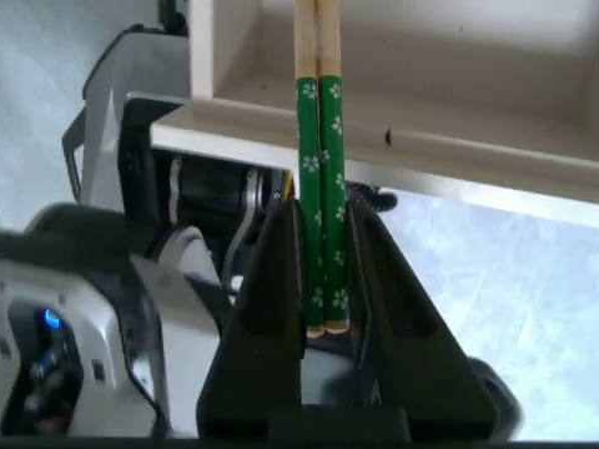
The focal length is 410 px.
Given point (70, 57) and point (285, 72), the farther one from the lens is point (70, 57).
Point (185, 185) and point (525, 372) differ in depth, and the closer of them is point (185, 185).
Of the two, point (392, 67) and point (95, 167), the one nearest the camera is point (392, 67).
